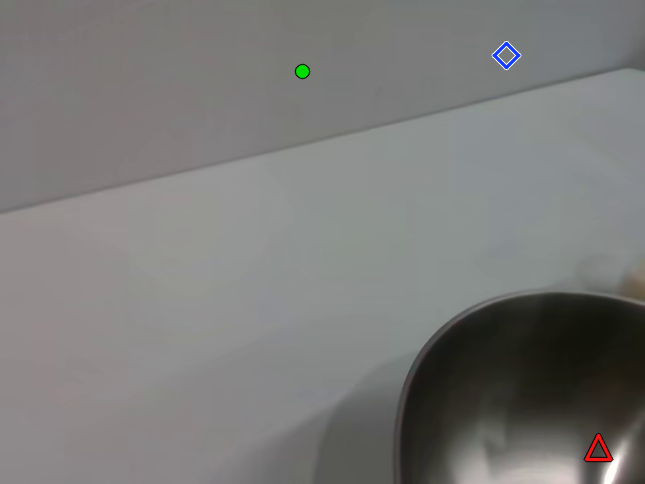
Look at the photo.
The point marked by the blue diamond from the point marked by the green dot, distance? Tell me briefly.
Roughly 249 millimetres in a straight line.
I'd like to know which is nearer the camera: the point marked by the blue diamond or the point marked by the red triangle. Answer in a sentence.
It's the point marked by the red triangle.
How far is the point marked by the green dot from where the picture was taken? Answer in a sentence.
That's 478 millimetres.
